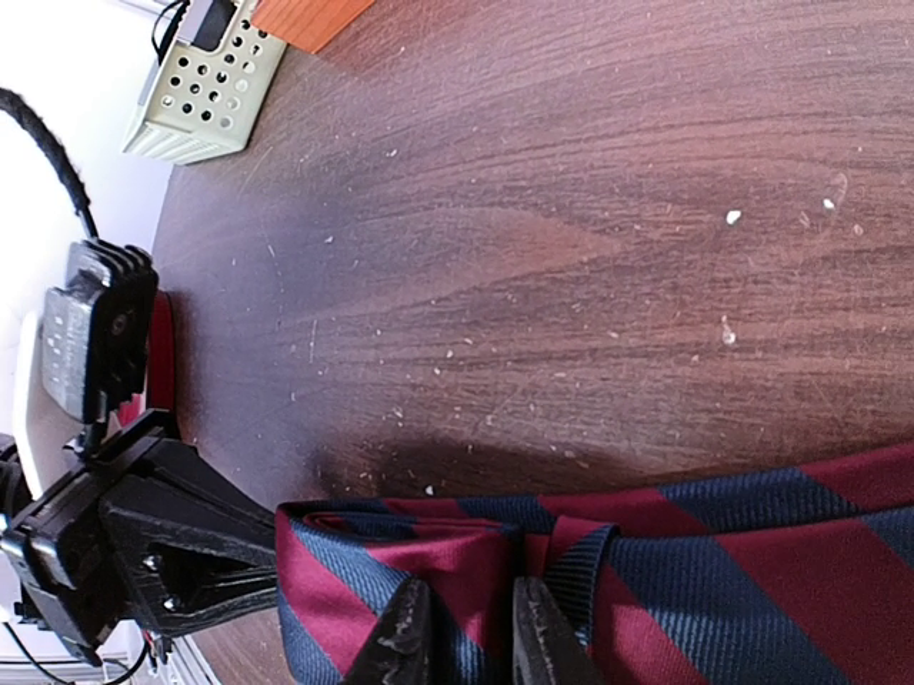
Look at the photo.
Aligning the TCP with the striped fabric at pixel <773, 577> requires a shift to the right.
